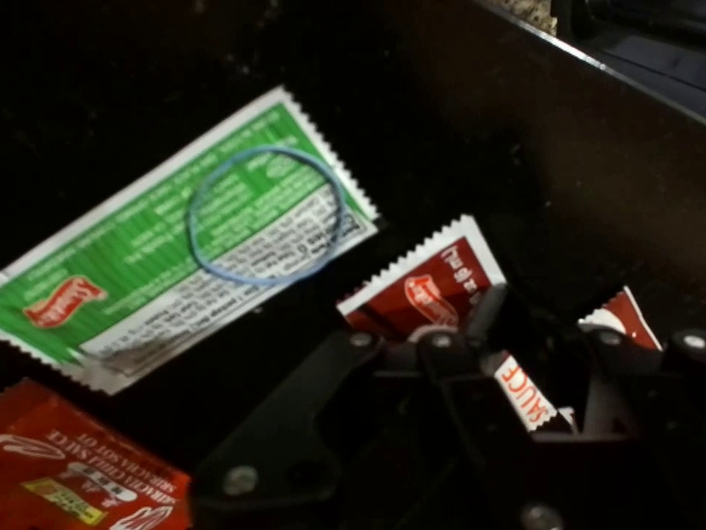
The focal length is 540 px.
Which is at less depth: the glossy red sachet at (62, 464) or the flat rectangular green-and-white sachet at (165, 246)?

Of the glossy red sachet at (62, 464) and the flat rectangular green-and-white sachet at (165, 246), nearest the camera position is the flat rectangular green-and-white sachet.

